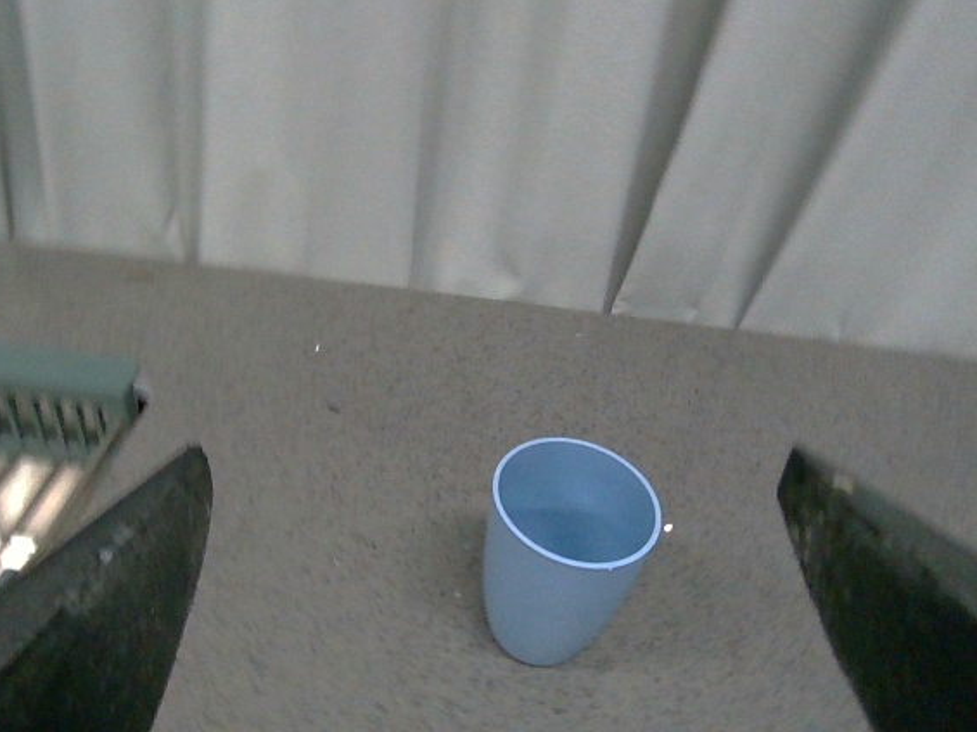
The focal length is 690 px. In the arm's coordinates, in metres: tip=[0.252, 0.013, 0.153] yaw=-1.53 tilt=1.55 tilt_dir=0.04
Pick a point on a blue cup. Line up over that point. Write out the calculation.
Blue cup: at (574, 523)
Where the gripper would land: below the image
Gap right in the image ≈ 0.102 m
Gap up in the image ≈ 0.191 m
Image right, in the arm's axes = (cos(yaw), sin(yaw)) = (cos(-1.53), sin(-1.53)) = (0.041, -0.999)
Image up, in the arm's axes = (-sin(yaw), cos(yaw)) = (0.999, 0.041)
Move = gap right × image right + gap up × image up = 0.102 × (0.041, -0.999) + 0.191 × (0.999, 0.041) = (0.195, -0.094) m
Target = tip + move = (0.252, 0.013) + (0.195, -0.094) = (0.447, -0.081) m
Distance to move = √(0.195² + (-0.094)²) = 0.216 m
Lined up already (within 0.02 m)? 0.216 ≥ 0.02, so no
